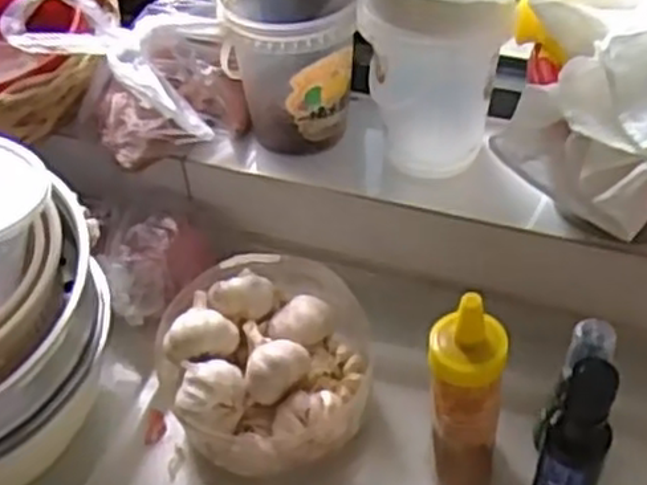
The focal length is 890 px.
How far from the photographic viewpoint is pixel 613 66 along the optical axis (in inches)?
23.09

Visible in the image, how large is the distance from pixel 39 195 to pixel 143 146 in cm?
18.7

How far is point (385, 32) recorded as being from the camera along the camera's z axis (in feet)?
2.247

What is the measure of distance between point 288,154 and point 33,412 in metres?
0.316

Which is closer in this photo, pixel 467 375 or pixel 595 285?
pixel 467 375

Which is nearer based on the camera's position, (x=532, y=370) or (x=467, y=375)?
(x=467, y=375)

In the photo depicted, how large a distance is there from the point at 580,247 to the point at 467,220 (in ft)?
0.327

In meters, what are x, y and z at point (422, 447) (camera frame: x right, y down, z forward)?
(0.078, 0.161, 0.694)

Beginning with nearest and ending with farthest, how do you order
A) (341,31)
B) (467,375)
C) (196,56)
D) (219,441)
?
(467,375), (219,441), (341,31), (196,56)

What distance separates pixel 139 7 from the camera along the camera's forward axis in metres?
0.874

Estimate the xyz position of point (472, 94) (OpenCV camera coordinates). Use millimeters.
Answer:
(118, -117, 709)

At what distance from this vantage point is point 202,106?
0.784m

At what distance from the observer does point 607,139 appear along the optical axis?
57.7cm

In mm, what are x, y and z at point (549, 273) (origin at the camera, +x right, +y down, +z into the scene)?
(197, 27, 772)

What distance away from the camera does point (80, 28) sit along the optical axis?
80.0cm

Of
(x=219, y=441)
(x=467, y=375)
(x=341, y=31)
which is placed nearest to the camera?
(x=467, y=375)

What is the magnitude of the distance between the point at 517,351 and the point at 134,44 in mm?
417

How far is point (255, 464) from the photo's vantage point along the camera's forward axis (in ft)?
2.126

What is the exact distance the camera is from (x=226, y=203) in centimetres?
82.5

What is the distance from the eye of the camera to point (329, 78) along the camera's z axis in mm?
739

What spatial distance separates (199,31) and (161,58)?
4.6cm

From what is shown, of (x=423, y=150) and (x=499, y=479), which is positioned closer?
(x=499, y=479)

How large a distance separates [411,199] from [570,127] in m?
0.222
